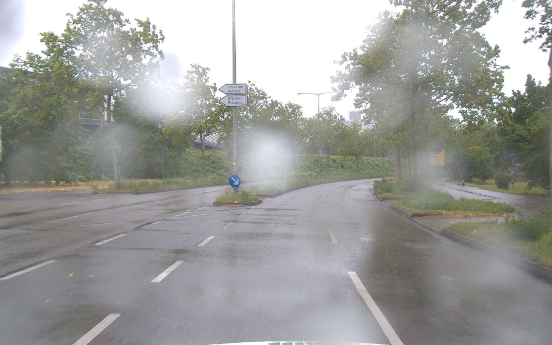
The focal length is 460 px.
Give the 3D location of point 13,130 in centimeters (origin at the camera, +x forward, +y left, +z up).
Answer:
(3303, 1900, 267)

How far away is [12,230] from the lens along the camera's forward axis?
11.0 metres

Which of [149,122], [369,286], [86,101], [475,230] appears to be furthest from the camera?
[149,122]

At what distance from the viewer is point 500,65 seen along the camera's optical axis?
26.0 m

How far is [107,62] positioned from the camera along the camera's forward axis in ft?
99.1

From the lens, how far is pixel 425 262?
7779mm

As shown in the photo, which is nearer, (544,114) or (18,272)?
(18,272)

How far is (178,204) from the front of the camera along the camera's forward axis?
1988 centimetres

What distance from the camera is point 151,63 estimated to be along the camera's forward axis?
2718 cm

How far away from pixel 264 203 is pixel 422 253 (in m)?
12.5

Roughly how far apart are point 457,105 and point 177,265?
67.5 ft

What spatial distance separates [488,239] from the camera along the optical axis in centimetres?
975

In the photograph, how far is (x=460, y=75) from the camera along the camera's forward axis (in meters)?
24.2

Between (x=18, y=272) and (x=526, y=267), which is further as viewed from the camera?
(x=526, y=267)

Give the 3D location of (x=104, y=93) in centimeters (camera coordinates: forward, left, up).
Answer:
(2545, 967, 396)

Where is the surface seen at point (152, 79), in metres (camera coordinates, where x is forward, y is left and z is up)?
(27.63, 7.63, 5.13)

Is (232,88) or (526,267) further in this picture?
(232,88)

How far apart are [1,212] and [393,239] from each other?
12982 mm

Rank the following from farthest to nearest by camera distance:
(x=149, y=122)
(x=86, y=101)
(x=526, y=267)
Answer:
(x=149, y=122) → (x=86, y=101) → (x=526, y=267)

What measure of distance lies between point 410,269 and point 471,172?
4846 centimetres

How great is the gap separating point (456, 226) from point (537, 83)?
38.9 meters

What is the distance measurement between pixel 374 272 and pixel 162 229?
598cm

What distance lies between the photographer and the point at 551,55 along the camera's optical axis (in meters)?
10.6
